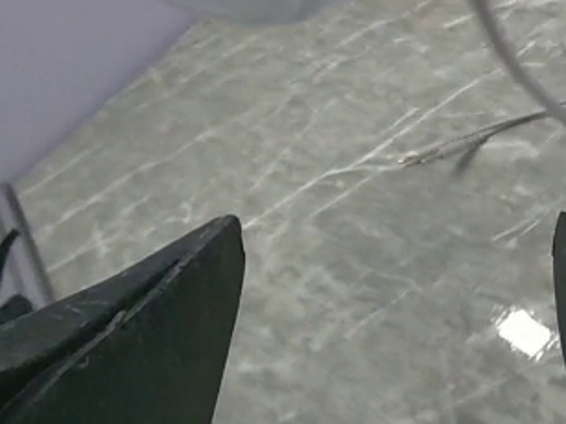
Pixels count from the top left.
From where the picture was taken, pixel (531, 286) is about 37.6 centimeters away.
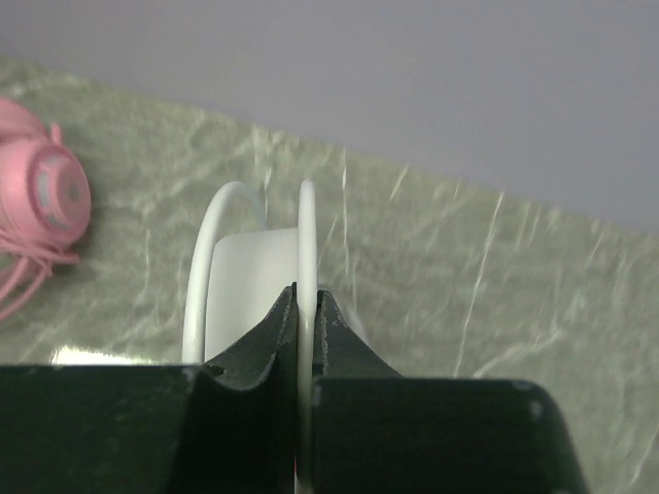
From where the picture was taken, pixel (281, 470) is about 7.6 centimeters away.
